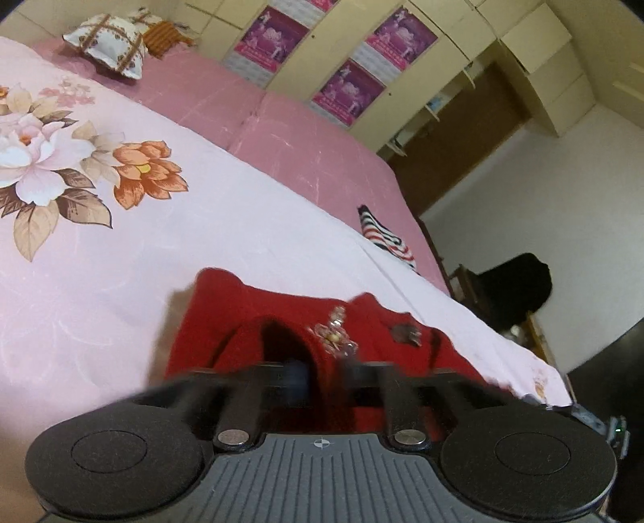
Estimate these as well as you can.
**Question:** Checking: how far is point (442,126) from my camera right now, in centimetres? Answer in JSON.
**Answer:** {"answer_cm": 248.1}

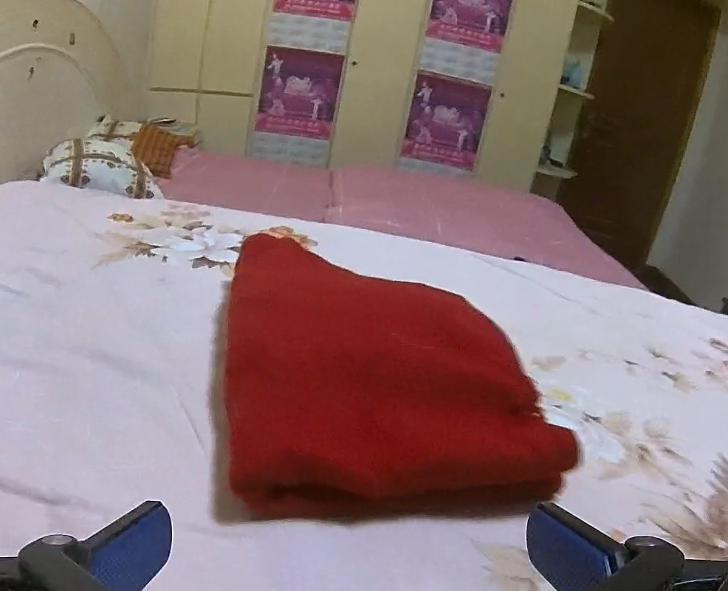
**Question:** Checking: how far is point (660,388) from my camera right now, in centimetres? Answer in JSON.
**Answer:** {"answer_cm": 47.7}

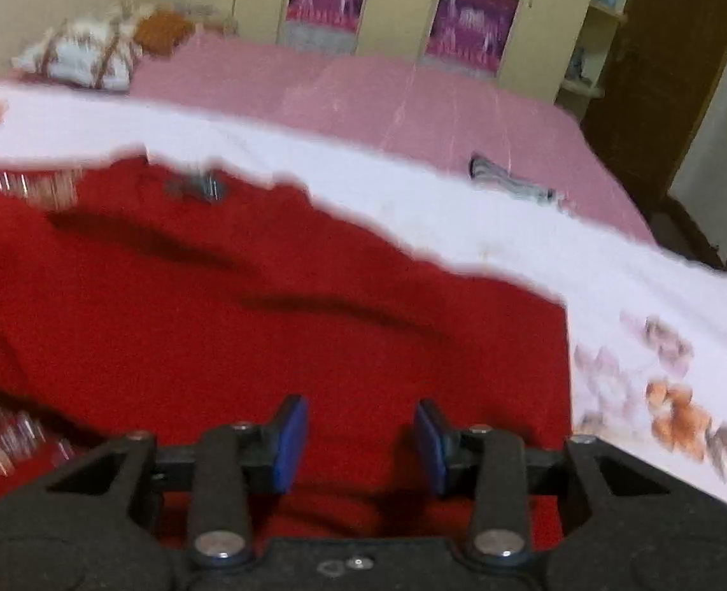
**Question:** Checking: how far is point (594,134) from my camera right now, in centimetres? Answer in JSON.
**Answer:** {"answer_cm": 258.7}

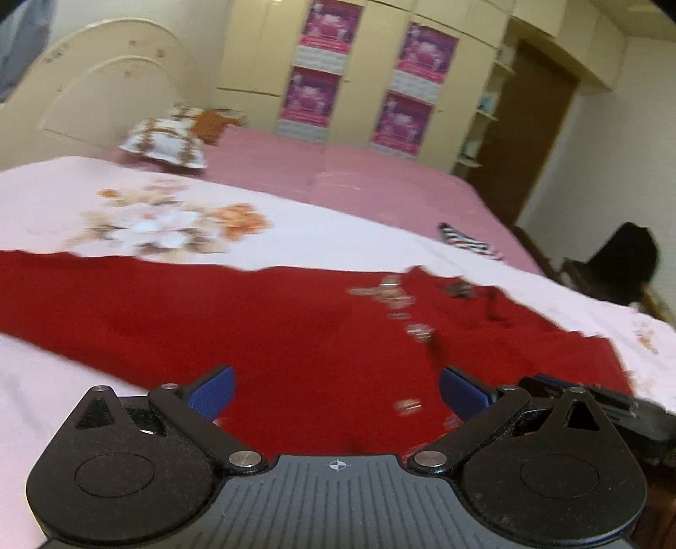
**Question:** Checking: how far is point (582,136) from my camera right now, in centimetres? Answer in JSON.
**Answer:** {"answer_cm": 203.4}

